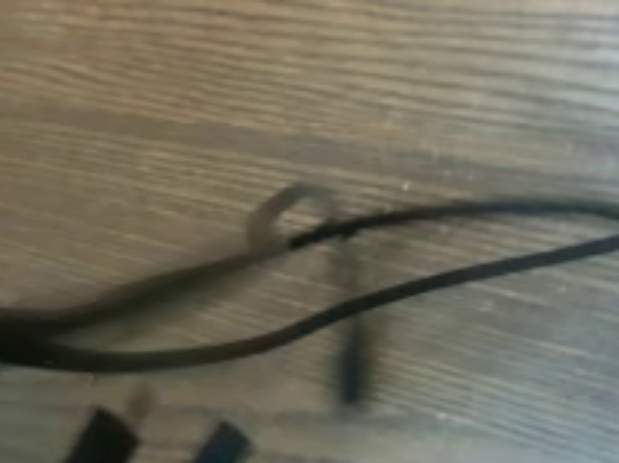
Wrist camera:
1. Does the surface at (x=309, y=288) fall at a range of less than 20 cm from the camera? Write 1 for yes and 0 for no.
0
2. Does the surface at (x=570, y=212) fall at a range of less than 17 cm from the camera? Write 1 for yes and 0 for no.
0
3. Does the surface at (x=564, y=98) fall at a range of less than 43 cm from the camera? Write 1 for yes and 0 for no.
1
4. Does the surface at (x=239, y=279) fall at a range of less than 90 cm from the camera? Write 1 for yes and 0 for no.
1
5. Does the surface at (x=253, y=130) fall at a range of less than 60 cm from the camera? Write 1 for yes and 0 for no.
1
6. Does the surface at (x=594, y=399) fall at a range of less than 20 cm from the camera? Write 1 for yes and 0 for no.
0
